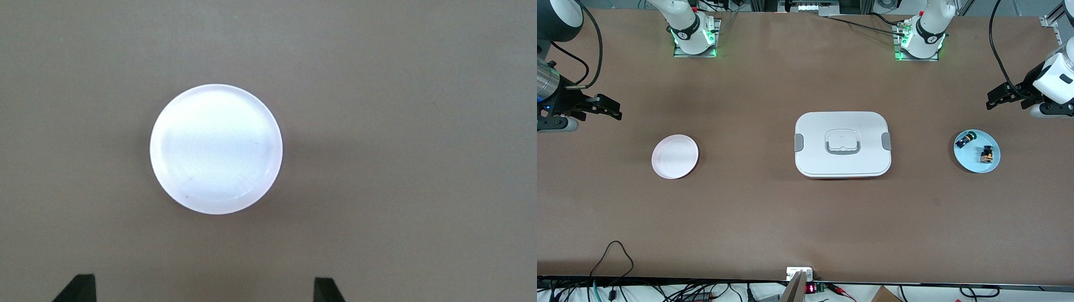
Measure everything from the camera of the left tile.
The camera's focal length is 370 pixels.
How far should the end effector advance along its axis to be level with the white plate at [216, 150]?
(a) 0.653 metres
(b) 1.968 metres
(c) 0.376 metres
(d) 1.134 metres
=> c
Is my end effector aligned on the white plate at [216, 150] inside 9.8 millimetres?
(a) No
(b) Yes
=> a
